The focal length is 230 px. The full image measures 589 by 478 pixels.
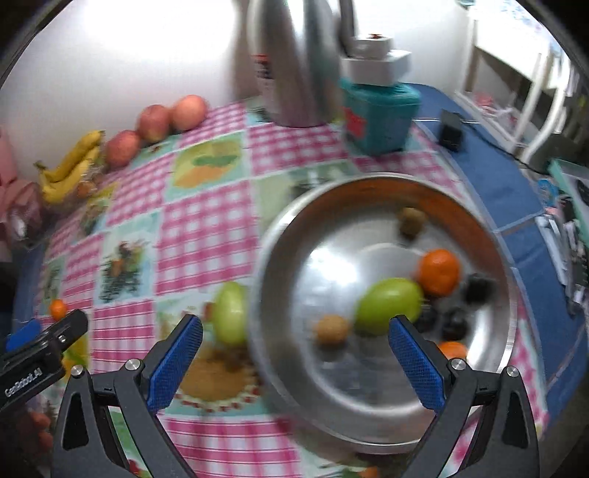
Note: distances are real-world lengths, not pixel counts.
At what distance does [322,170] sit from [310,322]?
17.0 cm

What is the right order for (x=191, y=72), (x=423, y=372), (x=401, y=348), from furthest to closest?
(x=191, y=72), (x=401, y=348), (x=423, y=372)

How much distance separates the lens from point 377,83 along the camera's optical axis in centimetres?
17.0

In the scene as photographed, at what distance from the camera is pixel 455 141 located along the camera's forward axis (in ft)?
0.763

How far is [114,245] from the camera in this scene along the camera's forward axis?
0.242 m

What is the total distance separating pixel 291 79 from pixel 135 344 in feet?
1.194

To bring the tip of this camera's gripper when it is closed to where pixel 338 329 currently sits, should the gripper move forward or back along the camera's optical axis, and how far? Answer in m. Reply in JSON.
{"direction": "forward", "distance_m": 0.022}

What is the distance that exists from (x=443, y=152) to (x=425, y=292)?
0.224m

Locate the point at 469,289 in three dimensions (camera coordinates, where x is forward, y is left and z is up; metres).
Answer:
(0.155, -0.157, -0.033)

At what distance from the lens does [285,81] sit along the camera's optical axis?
0.234 metres

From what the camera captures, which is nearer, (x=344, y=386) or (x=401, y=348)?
(x=401, y=348)

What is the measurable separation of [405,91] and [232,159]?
235mm

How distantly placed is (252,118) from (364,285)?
0.316 metres

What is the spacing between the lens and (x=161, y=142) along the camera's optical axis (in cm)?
34.4

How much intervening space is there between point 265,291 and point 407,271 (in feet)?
0.410

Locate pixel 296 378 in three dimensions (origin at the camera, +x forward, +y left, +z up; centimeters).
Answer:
(14.3, -0.2, -8.9)

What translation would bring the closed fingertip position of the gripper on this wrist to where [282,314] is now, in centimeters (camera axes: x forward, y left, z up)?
(4.2, 1.0, -1.1)

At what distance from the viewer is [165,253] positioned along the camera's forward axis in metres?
0.223

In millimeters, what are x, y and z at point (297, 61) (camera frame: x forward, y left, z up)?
(208, -5, 240)

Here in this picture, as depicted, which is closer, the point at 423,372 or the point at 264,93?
the point at 423,372

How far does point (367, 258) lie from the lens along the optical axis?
7.68 inches

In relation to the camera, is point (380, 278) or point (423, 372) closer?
point (423, 372)

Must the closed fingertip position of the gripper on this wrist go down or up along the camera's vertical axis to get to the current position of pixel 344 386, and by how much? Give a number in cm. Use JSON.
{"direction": "down", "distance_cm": 6.6}

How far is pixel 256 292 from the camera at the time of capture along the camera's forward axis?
0.523ft

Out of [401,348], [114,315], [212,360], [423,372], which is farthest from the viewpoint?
[114,315]

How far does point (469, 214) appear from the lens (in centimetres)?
16.7

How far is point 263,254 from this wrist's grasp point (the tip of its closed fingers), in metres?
0.060
